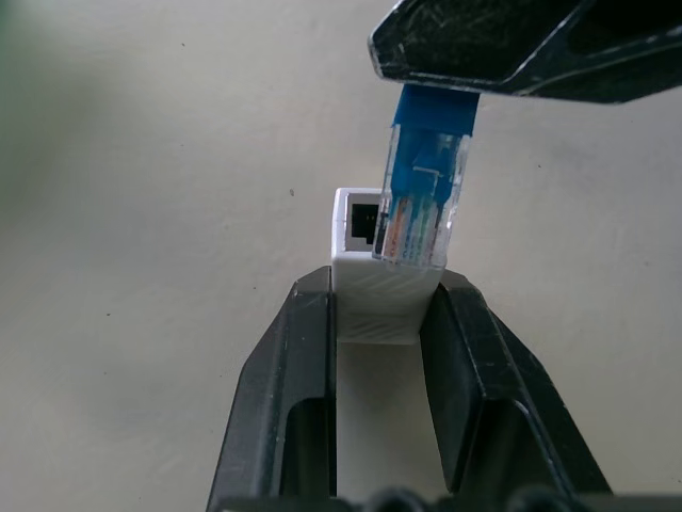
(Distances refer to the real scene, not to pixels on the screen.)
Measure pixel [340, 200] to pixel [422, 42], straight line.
34 millimetres
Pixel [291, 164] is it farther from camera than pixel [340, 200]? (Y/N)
Y
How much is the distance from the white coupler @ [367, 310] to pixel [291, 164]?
57 millimetres
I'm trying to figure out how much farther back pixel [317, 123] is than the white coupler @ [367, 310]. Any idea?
43 millimetres
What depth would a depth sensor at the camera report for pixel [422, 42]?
63 millimetres
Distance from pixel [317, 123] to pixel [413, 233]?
71 millimetres
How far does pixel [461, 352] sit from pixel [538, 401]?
13 millimetres
